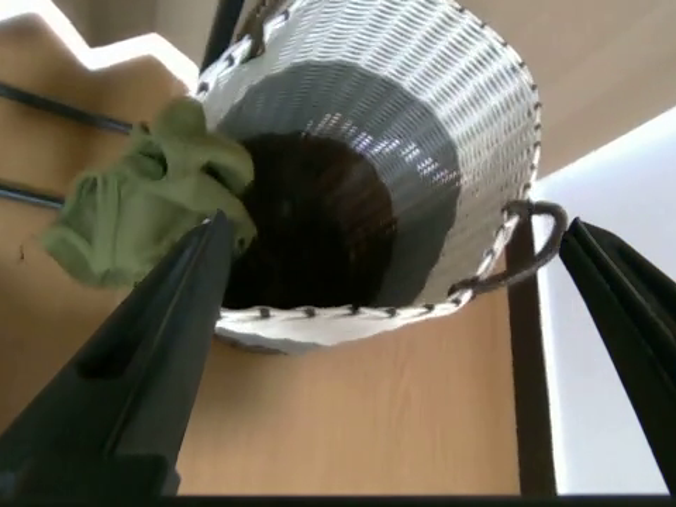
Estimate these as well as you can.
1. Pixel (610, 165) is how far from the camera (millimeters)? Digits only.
928
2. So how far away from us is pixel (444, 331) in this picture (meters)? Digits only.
0.951
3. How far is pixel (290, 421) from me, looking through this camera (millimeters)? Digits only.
761
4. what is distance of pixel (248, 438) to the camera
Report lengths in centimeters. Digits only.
72.4
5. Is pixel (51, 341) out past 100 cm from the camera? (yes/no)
No
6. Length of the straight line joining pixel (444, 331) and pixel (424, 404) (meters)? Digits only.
0.157
